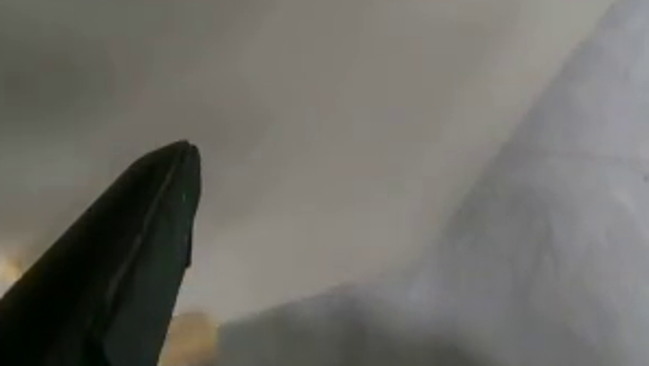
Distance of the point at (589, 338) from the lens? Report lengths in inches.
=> 26.3in
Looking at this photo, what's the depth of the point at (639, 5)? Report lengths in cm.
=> 66.3cm
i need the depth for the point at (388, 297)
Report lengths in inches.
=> 29.0in
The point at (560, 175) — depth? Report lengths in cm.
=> 68.3cm
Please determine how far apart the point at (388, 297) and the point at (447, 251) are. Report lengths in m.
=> 0.078m
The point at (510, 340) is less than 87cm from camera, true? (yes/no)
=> yes
